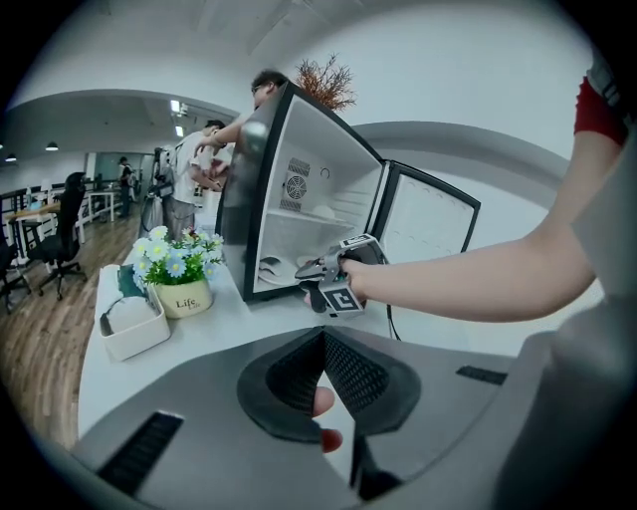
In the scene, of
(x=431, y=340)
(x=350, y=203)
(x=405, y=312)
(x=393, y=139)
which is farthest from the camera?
(x=393, y=139)

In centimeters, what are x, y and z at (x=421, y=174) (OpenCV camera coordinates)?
(35.4, -27.5, 43.1)

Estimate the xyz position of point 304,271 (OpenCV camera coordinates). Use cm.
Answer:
(-3.6, 4.0, 33.1)

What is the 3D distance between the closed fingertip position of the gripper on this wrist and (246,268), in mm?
240

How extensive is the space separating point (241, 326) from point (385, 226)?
0.519m

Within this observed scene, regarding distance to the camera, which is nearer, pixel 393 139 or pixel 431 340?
pixel 431 340

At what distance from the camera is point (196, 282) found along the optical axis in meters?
0.256

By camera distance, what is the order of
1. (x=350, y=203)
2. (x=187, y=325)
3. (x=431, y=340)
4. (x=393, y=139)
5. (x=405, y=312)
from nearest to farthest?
1. (x=187, y=325)
2. (x=431, y=340)
3. (x=405, y=312)
4. (x=350, y=203)
5. (x=393, y=139)

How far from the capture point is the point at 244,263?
11.38 inches

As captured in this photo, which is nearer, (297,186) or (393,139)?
(297,186)

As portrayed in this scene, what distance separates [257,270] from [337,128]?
38.1 centimetres

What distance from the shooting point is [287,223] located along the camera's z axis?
556 mm

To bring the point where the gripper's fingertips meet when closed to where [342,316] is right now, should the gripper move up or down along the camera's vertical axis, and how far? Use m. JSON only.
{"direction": "down", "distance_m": 0.051}

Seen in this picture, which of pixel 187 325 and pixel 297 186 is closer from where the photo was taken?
pixel 187 325

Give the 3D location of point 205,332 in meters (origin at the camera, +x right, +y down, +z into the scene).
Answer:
(-0.227, 0.156, 0.235)

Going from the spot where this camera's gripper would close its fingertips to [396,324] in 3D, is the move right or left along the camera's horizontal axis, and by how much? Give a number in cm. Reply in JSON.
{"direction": "right", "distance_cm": 22.5}

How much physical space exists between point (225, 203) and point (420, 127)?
2.784 ft

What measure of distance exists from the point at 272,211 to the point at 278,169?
0.728 feet

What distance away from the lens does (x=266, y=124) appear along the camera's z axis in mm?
229

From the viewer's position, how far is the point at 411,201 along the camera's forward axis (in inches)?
18.40

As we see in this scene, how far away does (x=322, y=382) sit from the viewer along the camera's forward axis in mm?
204

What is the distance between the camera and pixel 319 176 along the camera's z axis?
565 mm

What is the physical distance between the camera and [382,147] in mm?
699

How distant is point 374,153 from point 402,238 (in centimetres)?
30.8

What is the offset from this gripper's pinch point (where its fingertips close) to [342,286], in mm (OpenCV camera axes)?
(23, -8, 92)

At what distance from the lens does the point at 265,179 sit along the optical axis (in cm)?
24.7

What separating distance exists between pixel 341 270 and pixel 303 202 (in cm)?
39.7
